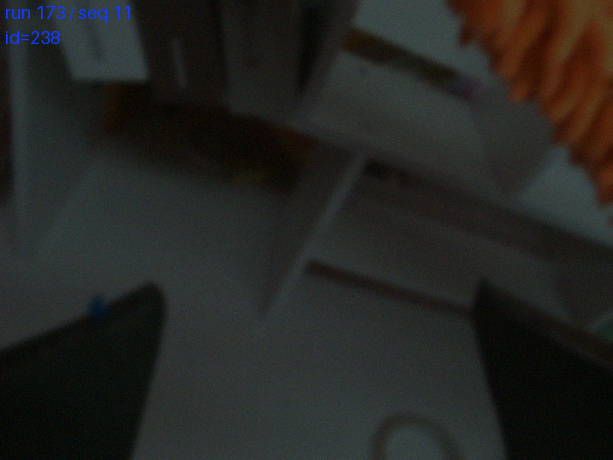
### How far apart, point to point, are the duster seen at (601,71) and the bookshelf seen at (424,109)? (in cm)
29.4cm

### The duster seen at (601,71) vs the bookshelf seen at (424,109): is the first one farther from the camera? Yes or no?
No

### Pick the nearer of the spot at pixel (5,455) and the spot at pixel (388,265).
The spot at pixel (5,455)

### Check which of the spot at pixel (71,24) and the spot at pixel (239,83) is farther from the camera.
The spot at pixel (239,83)

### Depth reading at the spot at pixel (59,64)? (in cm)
39.2cm

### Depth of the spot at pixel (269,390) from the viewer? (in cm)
48.0cm

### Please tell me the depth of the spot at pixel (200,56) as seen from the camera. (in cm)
28.3cm

